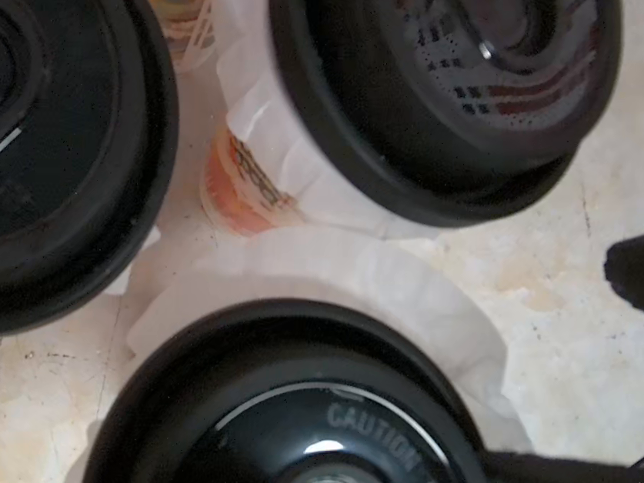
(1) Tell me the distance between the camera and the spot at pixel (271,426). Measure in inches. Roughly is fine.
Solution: 4
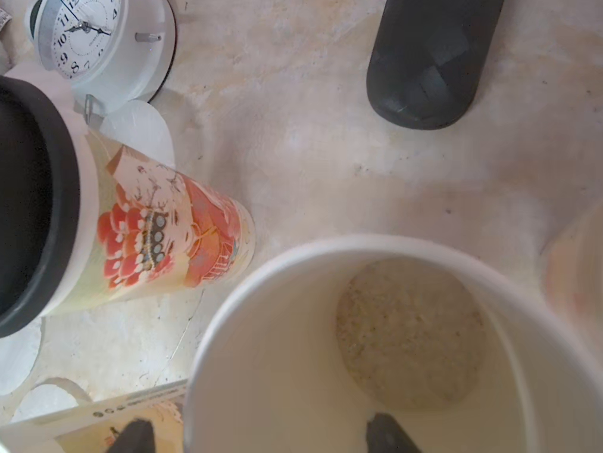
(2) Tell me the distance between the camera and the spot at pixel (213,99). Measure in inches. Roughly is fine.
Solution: 12
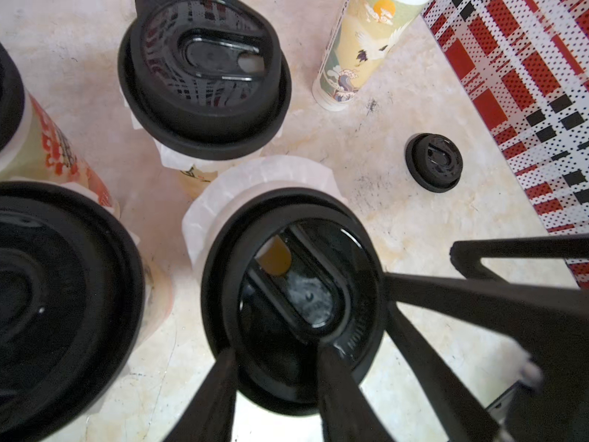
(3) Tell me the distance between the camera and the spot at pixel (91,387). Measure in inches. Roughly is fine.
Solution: 3
